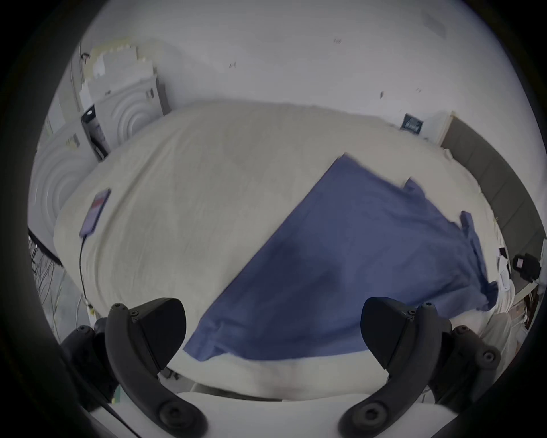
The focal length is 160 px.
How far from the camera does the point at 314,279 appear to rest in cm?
21.4

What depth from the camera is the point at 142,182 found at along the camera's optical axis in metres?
0.335

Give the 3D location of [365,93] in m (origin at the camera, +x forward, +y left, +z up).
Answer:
(0.716, -0.584, 0.809)

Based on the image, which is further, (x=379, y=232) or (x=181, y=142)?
(x=181, y=142)

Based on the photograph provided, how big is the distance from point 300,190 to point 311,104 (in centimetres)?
90.9

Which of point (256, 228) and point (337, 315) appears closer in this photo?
point (337, 315)

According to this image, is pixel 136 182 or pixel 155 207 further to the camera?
pixel 136 182

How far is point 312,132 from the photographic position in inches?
19.40

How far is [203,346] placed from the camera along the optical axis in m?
0.152

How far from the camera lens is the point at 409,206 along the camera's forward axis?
30.3 centimetres

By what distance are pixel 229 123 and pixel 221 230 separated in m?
0.493

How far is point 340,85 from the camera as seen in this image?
724 millimetres

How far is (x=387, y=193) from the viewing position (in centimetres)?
32.3

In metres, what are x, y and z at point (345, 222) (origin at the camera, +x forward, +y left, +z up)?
(0.273, -0.129, -0.005)

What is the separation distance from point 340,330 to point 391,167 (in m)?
0.470

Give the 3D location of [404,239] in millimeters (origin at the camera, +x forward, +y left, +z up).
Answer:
(252, -258, -39)

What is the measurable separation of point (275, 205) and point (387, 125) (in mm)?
958

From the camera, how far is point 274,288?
0.676 feet

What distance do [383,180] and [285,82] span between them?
906mm

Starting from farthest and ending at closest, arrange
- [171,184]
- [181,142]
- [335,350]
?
[181,142], [171,184], [335,350]

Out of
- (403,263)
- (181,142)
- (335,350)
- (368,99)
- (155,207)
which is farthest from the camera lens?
(368,99)

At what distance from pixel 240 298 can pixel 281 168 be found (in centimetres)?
28.1

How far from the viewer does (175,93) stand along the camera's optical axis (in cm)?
87.7
